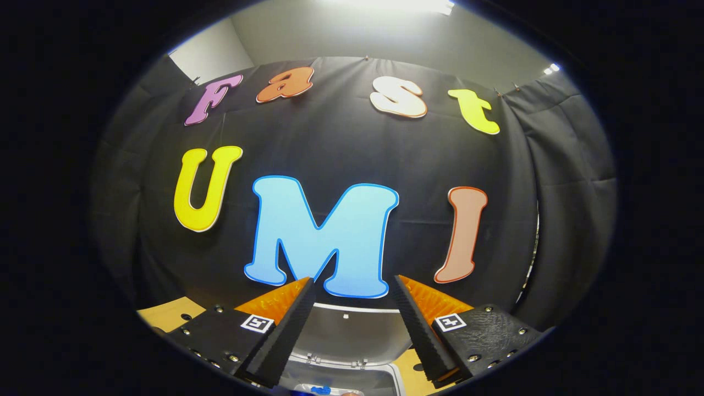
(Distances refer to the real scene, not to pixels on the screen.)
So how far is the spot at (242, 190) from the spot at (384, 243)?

37.5 cm.

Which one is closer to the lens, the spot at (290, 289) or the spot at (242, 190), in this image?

The spot at (290, 289).

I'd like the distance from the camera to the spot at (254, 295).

35.9 cm.

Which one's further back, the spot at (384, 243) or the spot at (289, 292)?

The spot at (384, 243).

